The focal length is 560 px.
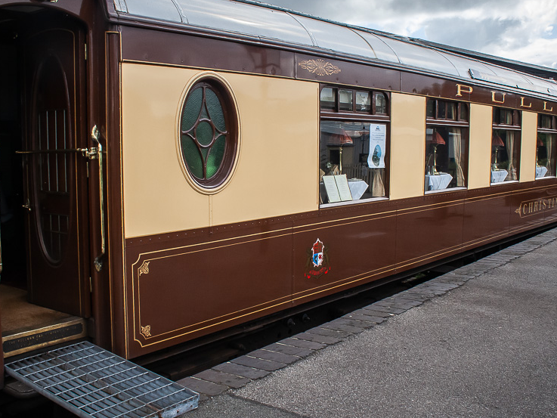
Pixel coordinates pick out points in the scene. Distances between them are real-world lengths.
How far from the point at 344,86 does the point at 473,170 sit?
3.15 metres

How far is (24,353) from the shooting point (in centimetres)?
349

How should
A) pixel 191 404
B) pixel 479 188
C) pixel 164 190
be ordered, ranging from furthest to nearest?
pixel 479 188 → pixel 164 190 → pixel 191 404

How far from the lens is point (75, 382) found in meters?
3.21

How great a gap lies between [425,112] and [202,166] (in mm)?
3411

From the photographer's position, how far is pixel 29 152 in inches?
157

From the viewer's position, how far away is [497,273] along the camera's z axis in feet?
22.1

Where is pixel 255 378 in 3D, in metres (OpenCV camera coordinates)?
(-0.15, 1.09, 3.67)

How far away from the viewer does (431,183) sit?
22.5 ft

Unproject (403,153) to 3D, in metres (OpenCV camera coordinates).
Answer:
(1.37, -0.61, 6.19)

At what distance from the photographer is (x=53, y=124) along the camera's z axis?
12.6 ft

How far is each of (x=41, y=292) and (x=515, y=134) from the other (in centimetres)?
731

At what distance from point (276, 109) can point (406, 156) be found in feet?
7.29

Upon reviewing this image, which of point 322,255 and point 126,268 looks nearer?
point 126,268

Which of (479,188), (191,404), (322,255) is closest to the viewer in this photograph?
(191,404)

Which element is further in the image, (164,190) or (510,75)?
(510,75)

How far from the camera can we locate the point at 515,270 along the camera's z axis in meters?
6.85

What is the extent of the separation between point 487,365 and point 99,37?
11.1ft

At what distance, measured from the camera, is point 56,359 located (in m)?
3.47

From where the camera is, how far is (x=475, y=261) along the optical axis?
24.3 ft

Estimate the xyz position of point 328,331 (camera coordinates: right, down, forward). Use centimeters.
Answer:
(41, 100, 464)

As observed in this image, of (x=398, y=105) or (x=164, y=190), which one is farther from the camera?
(x=398, y=105)

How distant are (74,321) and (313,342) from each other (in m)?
1.76
